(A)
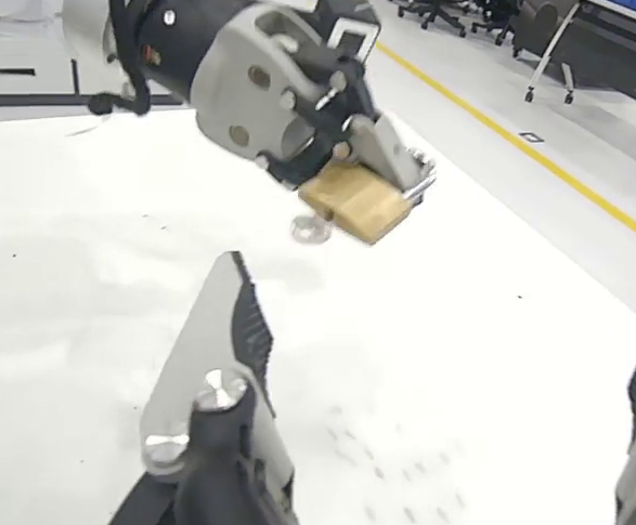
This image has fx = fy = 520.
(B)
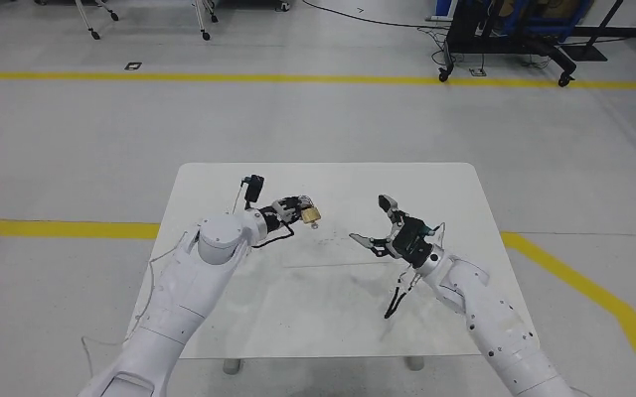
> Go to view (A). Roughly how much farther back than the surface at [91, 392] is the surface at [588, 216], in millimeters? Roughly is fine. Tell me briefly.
1627 millimeters, approximately.
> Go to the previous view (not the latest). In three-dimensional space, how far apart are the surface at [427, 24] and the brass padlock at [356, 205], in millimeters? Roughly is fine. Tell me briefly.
4545 millimeters or so.
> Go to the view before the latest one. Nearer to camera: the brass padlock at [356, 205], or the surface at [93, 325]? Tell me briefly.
The nearer one is the brass padlock at [356, 205].
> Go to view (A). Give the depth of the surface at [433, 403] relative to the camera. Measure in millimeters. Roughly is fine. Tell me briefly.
The camera is 342 millimeters from the surface at [433, 403].
